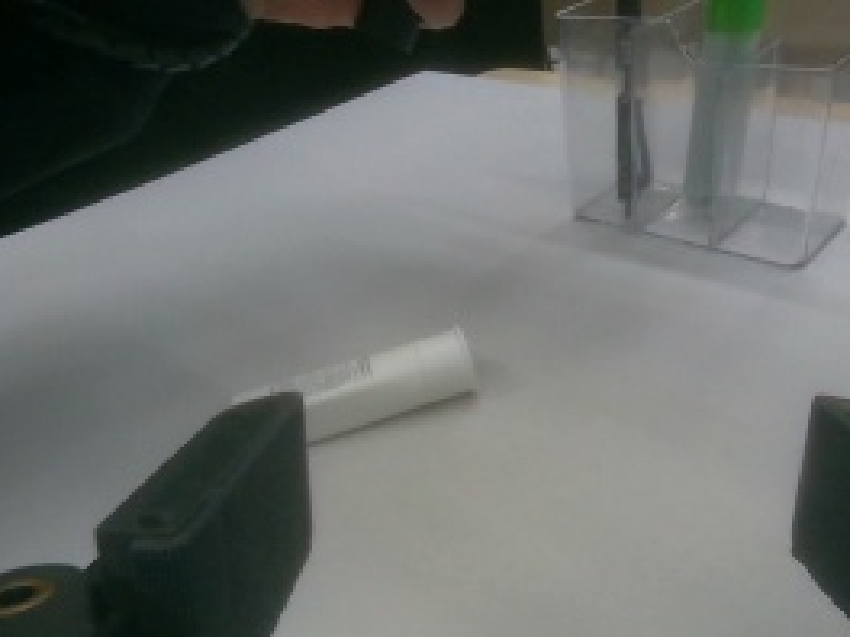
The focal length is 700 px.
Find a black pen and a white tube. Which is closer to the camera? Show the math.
Black pen: pixel (629, 110), depth ≈ 32.1 cm
White tube: pixel (371, 384), depth ≈ 25.3 cm
Comparison: 25.3 < 32.1
Closer: white tube
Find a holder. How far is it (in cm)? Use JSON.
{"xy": [726, 207], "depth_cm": 31.7}
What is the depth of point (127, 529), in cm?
6.6
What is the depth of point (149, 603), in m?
0.06
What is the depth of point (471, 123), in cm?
52.7
